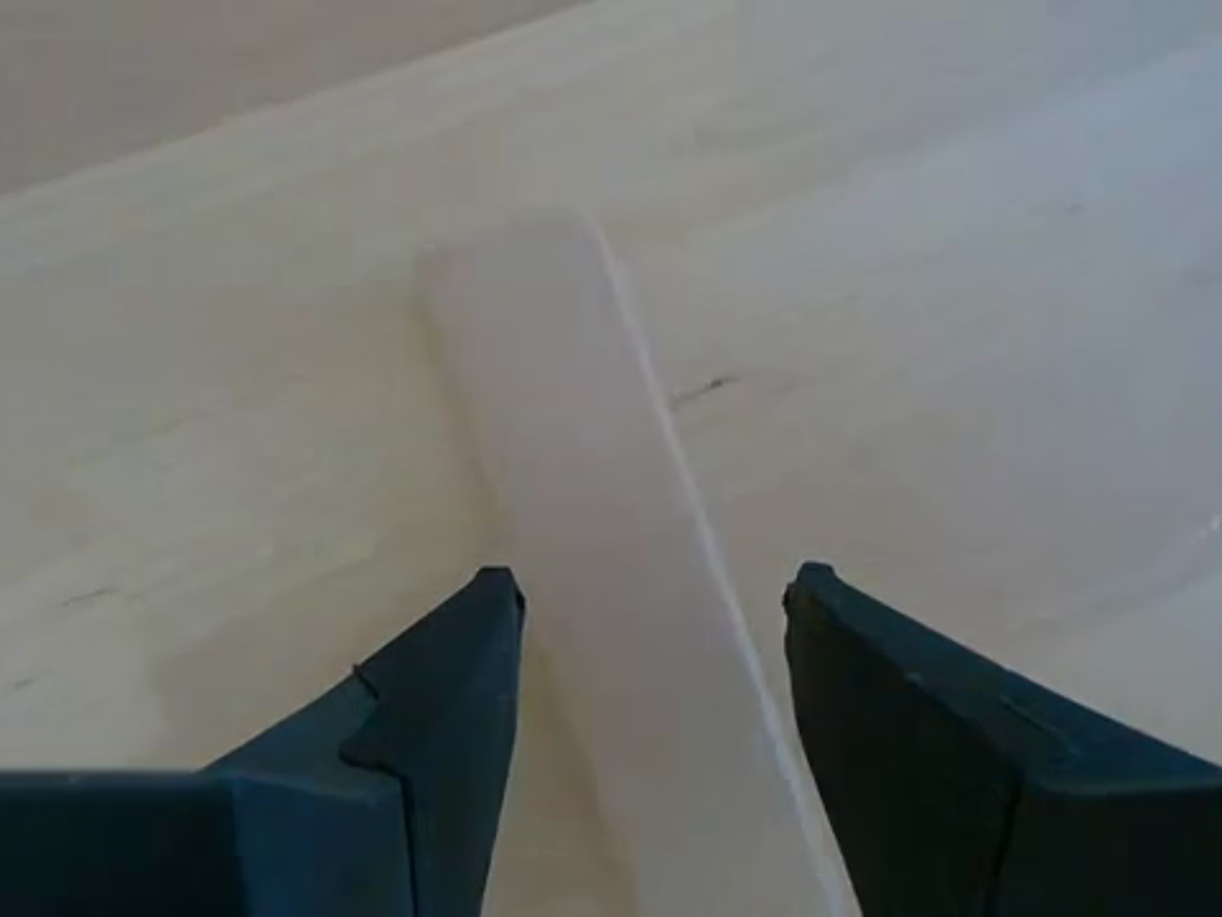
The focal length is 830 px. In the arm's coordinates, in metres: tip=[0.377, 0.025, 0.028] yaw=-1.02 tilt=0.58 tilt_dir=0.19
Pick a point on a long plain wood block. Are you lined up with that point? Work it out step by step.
Long plain wood block: pixel (584, 485)
Where the gripper would land: (585, 615)
Gap right in the picture ≈ -0.001 m
Gap up in the picture ≈ 0.022 m
Picture right, in the arm's axes = (cos(yaw), sin(yaw)) = (cos(-1.02), sin(-1.02)) = (0.523, -0.852)
Picture up, in the arm's axes = (-sin(yaw), cos(yaw)) = (0.852, 0.523)
Move = gap right × picture right + gap up × picture up = -0.001 × (0.523, -0.852) + 0.022 × (0.852, 0.523) = (0.018, 0.012) m
Target = tip + move = (0.377, 0.025) + (0.018, 0.012) = (0.395, 0.037) m
Length of the move = √(0.018² + 0.012²) = 0.022 m
Lined up (within 0.02 m)? 0.022 ≥ 0.02, so no
